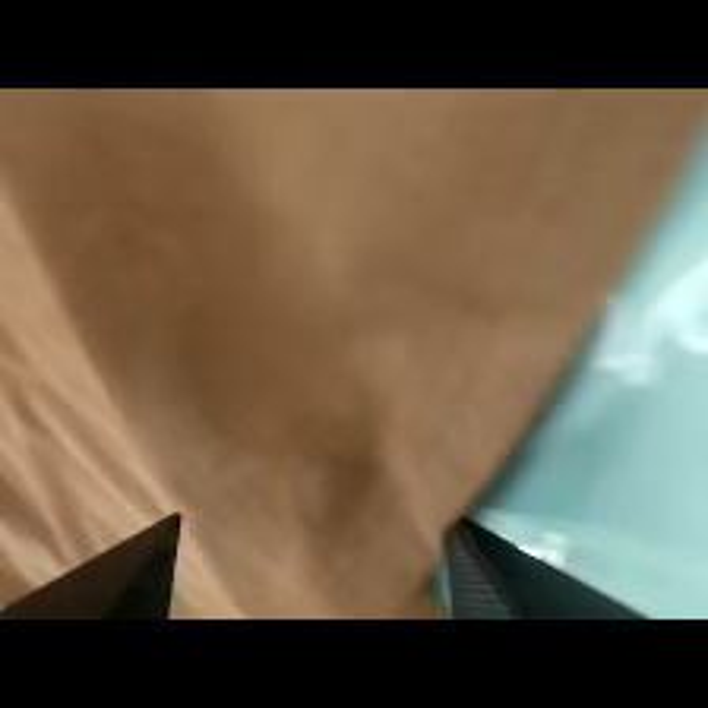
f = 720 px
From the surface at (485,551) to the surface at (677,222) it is 85 mm.
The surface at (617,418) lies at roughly 133 mm from the camera.
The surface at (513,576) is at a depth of 154 mm.
